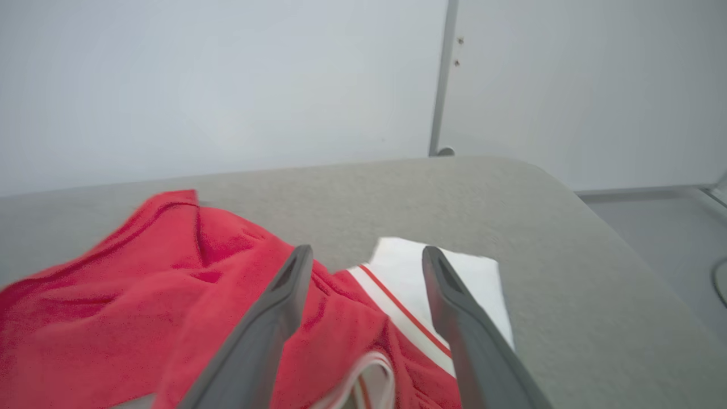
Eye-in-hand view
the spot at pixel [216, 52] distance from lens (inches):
16.9
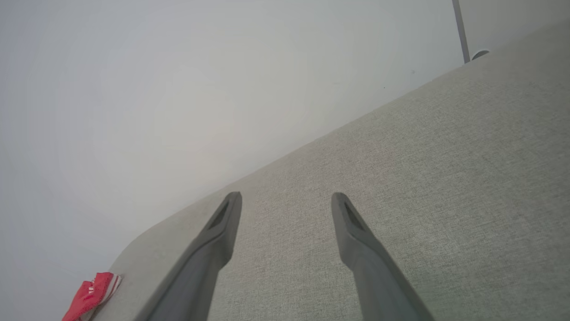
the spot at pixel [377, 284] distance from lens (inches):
2.6
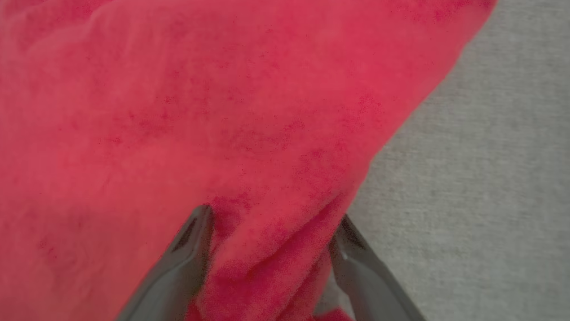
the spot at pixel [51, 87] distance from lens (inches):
5.3
